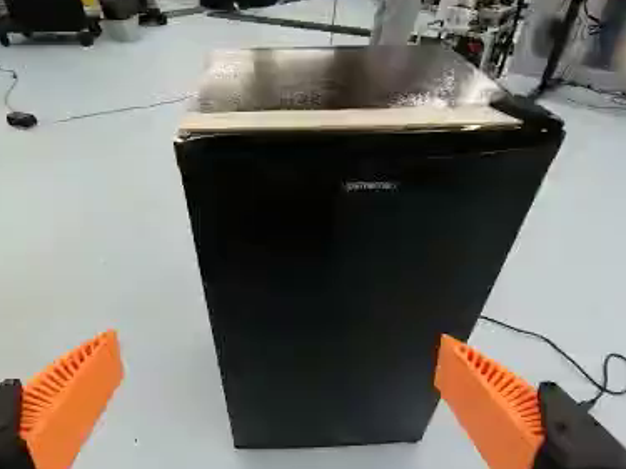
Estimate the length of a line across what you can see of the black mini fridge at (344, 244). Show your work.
Physical span ≈ 45.8 cm
Endpoints: (196, 254), (517, 233)
Apparent span = sqrt((517 - 196)^2 + (254 - 233)^2) = 322 px
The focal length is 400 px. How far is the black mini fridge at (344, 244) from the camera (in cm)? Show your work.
Depth = focal length * physical span / apparent span = 400 * 45.8 / 322 = 56.9 cm
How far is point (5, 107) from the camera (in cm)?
279.0
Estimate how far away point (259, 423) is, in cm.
89.0
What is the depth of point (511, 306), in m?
1.34
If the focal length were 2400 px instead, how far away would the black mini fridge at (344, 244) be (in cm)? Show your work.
Depth = focal length * physical span / apparent span = 2400 * 45.8 / 322 = 341.4 cm
